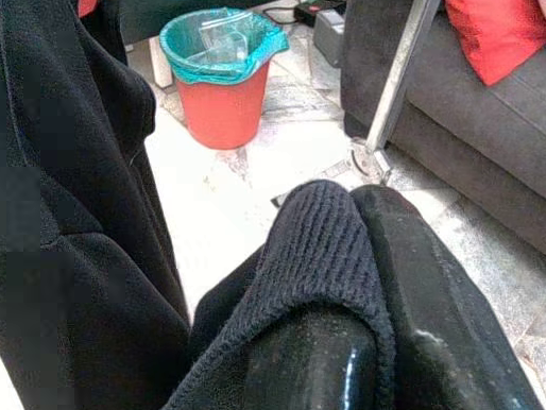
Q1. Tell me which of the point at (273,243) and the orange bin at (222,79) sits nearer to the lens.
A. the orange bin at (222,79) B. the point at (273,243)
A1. B.

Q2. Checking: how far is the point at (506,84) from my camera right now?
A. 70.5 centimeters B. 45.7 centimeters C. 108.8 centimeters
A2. A.

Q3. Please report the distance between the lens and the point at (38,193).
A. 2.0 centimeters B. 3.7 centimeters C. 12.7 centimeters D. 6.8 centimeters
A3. C.

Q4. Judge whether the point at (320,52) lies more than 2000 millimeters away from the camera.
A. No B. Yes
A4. A.

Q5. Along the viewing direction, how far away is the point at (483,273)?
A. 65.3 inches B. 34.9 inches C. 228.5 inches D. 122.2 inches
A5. B.

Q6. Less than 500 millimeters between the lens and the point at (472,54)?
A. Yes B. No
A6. B.

